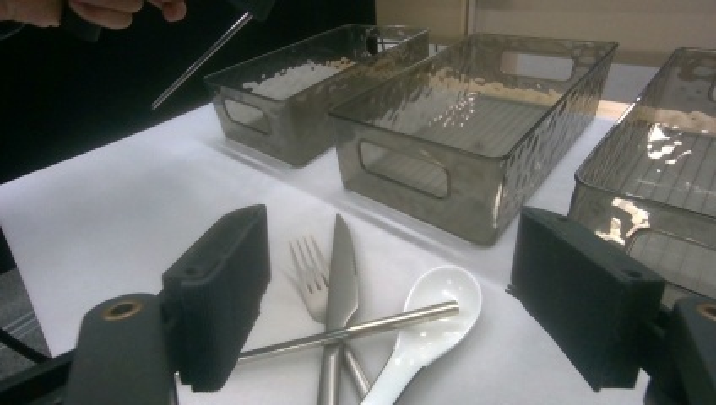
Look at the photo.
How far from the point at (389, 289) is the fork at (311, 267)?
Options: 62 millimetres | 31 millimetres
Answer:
62 millimetres
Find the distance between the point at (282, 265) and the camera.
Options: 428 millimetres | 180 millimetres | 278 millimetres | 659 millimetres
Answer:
278 millimetres
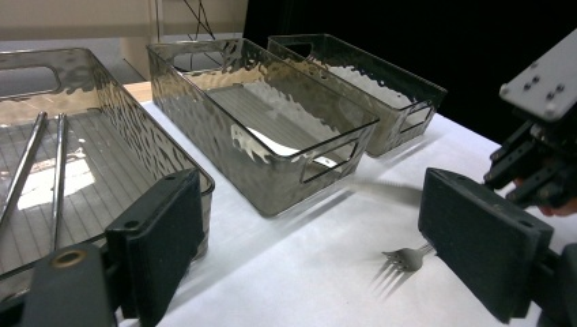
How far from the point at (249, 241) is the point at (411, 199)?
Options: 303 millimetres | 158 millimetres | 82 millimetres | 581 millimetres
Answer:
158 millimetres
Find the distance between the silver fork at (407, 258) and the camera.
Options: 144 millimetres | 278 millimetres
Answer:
278 millimetres
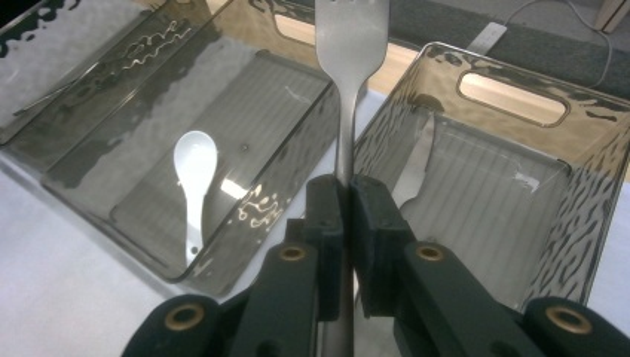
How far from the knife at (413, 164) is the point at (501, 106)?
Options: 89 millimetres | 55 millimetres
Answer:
89 millimetres
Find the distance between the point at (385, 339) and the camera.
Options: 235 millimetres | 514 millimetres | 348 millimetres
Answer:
235 millimetres
